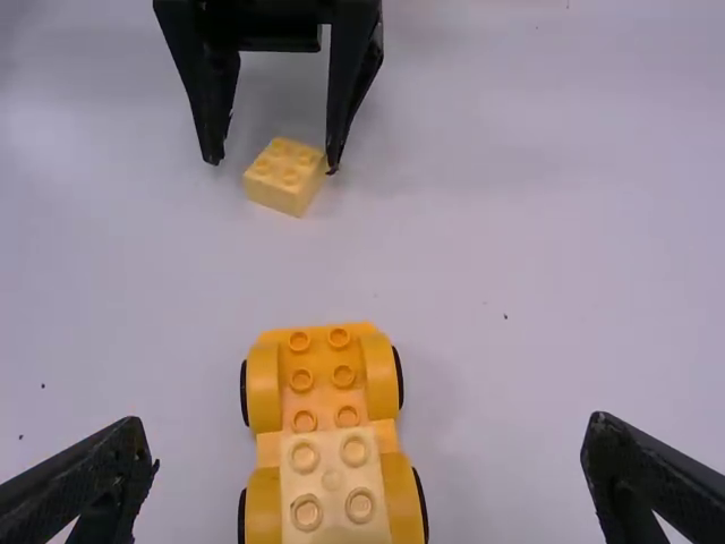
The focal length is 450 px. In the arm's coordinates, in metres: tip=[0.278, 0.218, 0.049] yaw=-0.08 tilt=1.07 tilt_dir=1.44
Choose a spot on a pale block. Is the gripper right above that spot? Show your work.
Pale block: pixel (330, 487)
Going straight down, the gripper lands at: (355, 483)
Offset right in the picture ≈ -0.008 m
Offset up in the picture ≈ -0.002 m
Picture right, in the arm's axes = (cos(yaw), sin(yaw)) = (cos(-0.08), sin(-0.08)) = (0.997, -0.080)
Picture up, in the arm's axes = (-sin(yaw), cos(yaw)) = (0.080, 0.997)
Move = offset right × picture right + offset up × picture up = -0.008 × (0.997, -0.080) + (-0.002) × (0.080, 0.997) = (-0.008, -0.001) m
Goal = tip + move = (0.278, 0.218) + (-0.008, -0.001) = (0.270, 0.217) m
Length of the move = √((-0.008)² + (-0.001)²) = 0.008 m
Lined up (within 0.02 m)? 0.008 < 0.02, so yes
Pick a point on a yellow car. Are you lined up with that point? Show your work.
Yellow car: pixel (323, 392)
Going straight down, the gripper lands at: (355, 483)
Offset right in the picture ≈ -0.012 m
Offset up in the picture ≈ 0.034 m
Picture right, in the arm's axes = (cos(yaw), sin(yaw)) = (cos(-0.08), sin(-0.08)) = (0.997, -0.080)
Picture up, in the arm's axes = (-sin(yaw), cos(yaw)) = (0.080, 0.997)
Move = offset right × picture right + offset up × picture up = -0.012 × (0.997, -0.080) + 0.034 × (0.080, 0.997) = (-0.009, 0.035) m
Goal = tip + move = (0.278, 0.218) + (-0.009, 0.035) = (0.269, 0.253) m
Length of the move = √((-0.009)² + 0.035²) = 0.036 m
Lined up (within 0.02 m)? 0.036 ≥ 0.02, so no
